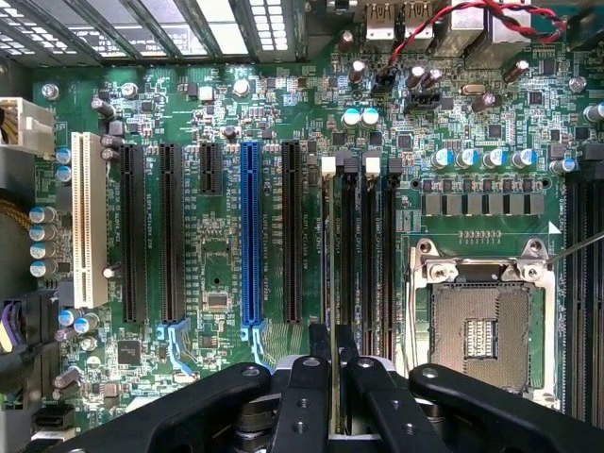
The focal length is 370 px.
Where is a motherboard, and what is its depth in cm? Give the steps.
Pixel: (240, 207)
Opposite edges: (38, 241), (564, 217)
Size in the image = √((564 − 38)² + (241 − 217)²) = 527 px
Actual size ≈ 27.0 cm
Distance from the camera = focal length × actual size / size in the image = 370 × 27.0 / 527 = 19.0 cm
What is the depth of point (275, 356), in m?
0.194
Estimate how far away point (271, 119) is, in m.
0.191
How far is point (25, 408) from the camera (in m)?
0.172
